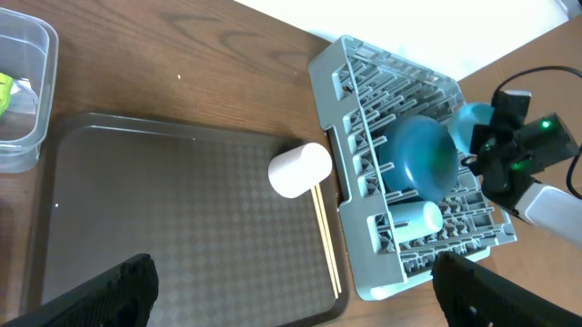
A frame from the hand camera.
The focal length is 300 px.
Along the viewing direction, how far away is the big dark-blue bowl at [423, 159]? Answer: 22.3 inches.
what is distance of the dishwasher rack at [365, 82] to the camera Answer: 25.5 inches.
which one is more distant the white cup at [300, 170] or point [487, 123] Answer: Point [487, 123].
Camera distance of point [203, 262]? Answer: 14.8 inches.
